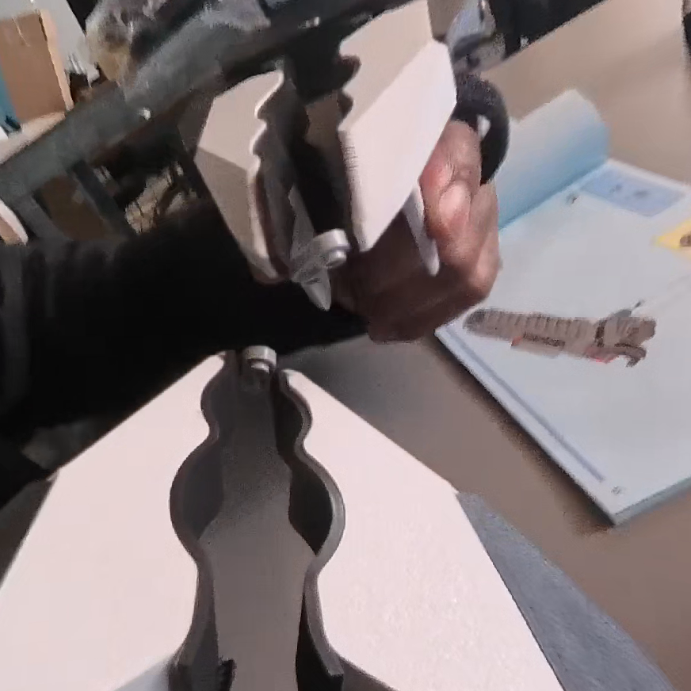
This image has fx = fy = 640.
Tell me how far into the scene pixel (539, 330) sits, measured from the camera. Report lengths in m.
Answer:
0.287
Tell me whether pixel (330, 528) is closer to the camera than pixel (411, 36).
Answer:
yes
depth of pixel (326, 203)
Report lengths in m.
Answer:
0.216
